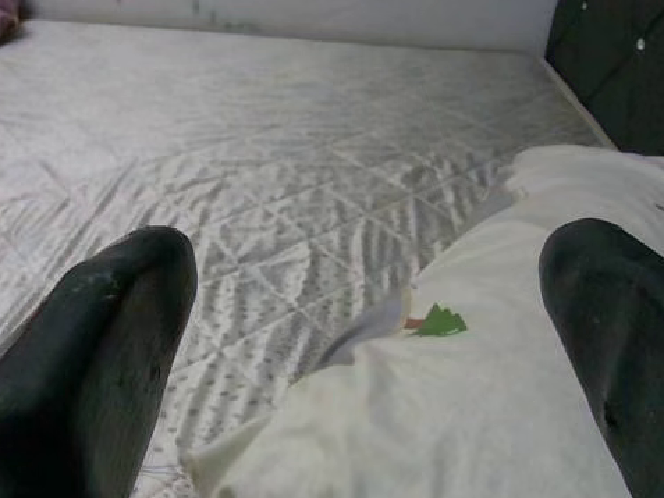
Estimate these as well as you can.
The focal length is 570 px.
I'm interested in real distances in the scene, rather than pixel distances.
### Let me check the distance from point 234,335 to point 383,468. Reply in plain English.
roughly 27.8 centimetres

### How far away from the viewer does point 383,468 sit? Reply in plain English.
Somewhere near 34.1 centimetres.

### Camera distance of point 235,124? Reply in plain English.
I'd estimate 96.2 centimetres.

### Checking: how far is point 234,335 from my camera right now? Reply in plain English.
Approximately 58.4 centimetres.

